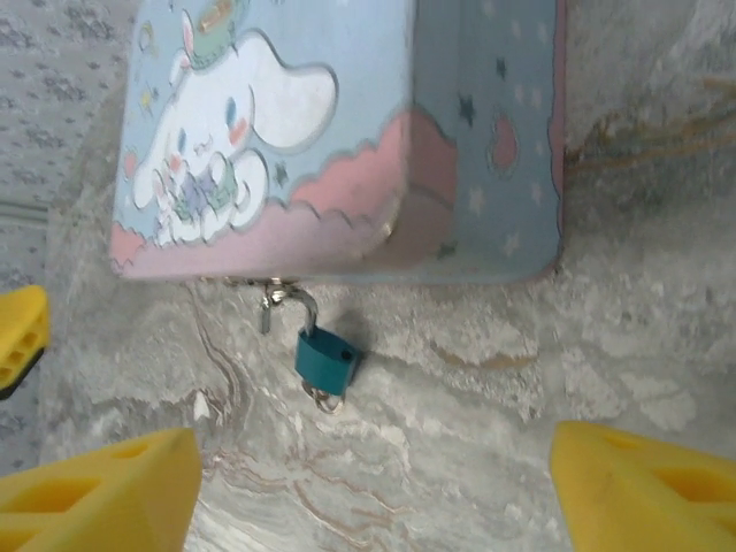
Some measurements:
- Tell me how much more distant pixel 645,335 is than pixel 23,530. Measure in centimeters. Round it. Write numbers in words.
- Six centimetres
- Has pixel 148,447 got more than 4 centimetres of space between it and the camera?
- Yes
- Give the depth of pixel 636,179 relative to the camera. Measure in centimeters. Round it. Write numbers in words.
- Twelve centimetres
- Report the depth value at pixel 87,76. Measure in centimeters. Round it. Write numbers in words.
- Fifty-six centimetres
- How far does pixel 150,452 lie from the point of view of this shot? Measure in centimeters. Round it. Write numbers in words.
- Eight centimetres
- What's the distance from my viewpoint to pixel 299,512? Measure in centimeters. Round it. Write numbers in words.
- Twenty-one centimetres
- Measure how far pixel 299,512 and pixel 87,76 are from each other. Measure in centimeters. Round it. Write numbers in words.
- Sixty centimetres
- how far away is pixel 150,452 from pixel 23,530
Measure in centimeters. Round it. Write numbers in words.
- Two centimetres
